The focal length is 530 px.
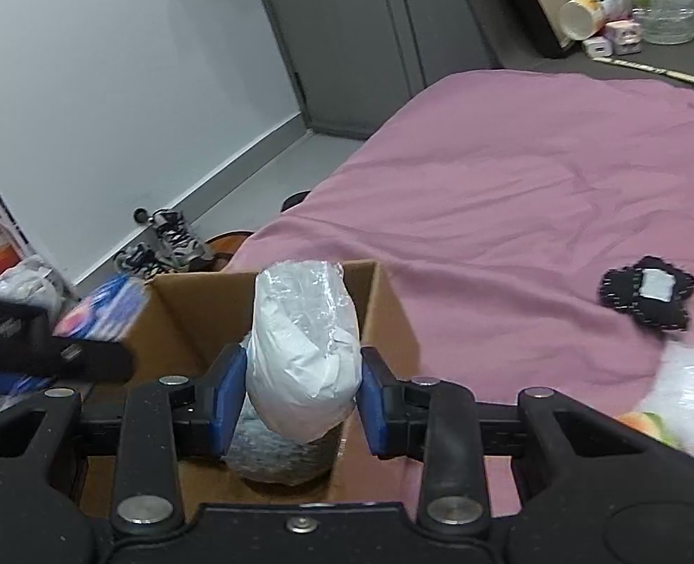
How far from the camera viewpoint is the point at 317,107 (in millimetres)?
1643

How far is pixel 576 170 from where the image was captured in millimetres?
423

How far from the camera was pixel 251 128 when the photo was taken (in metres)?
1.56

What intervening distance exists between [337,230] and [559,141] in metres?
0.23

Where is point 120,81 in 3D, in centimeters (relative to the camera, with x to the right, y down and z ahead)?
(-58.3, -51.3, 120.8)

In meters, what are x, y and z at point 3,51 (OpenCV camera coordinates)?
(-0.797, -0.526, 0.957)

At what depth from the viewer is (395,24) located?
1238 millimetres

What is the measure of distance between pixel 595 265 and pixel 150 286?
30.2 centimetres

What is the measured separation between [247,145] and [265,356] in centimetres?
153.9

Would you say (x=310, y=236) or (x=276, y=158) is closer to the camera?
(x=310, y=236)

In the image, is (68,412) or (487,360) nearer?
(68,412)

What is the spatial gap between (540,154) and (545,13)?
0.35m

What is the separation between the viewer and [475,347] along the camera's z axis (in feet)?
1.08

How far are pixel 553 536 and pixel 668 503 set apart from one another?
0.02 m

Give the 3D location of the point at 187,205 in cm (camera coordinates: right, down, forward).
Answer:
(-45.1, -21.4, 144.4)

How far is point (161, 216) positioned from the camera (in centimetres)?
126.2

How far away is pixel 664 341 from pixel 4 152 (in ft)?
4.33

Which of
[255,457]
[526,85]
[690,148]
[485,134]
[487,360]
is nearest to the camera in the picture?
[255,457]

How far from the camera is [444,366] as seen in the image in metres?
0.33

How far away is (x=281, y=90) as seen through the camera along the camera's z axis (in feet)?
5.26

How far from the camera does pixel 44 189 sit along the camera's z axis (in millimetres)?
1156

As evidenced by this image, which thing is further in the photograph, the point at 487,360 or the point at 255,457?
the point at 487,360

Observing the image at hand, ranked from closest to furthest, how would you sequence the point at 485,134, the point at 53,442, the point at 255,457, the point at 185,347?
the point at 53,442
the point at 255,457
the point at 185,347
the point at 485,134
